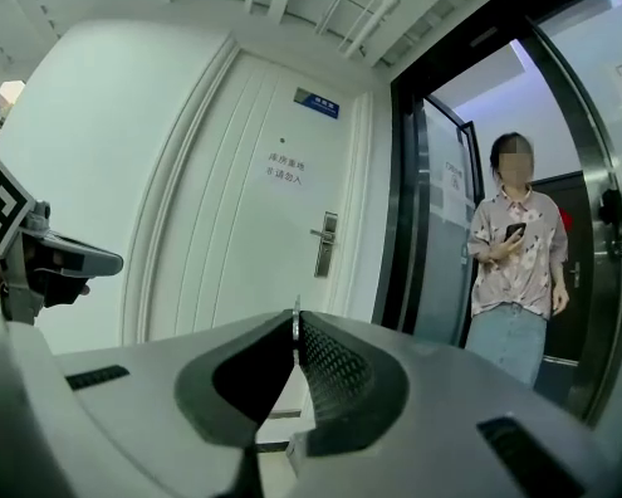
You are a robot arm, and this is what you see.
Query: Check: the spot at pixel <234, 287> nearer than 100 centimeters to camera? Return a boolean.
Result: true
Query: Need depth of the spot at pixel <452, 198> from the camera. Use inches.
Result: 43.9 inches
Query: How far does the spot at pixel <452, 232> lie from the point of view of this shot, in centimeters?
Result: 110.8 centimeters
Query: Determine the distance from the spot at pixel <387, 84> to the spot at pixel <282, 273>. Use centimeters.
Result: 164.1 centimeters
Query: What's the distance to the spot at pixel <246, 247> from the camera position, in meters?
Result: 0.818 meters
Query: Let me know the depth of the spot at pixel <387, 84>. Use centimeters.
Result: 115.3 centimeters
